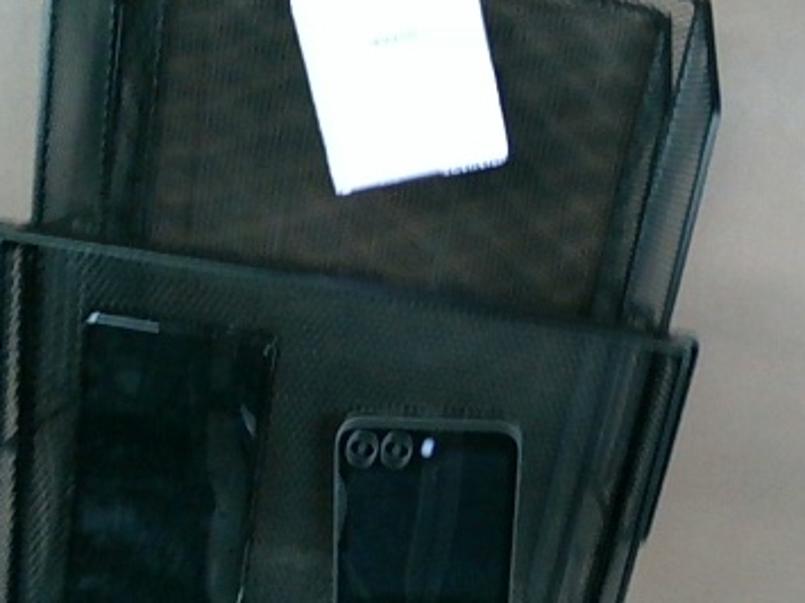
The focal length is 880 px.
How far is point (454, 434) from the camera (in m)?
0.333
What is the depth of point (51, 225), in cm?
32.0
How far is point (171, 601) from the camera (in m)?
0.352
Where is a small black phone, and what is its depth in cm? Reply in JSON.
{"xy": [427, 486], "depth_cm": 33.8}
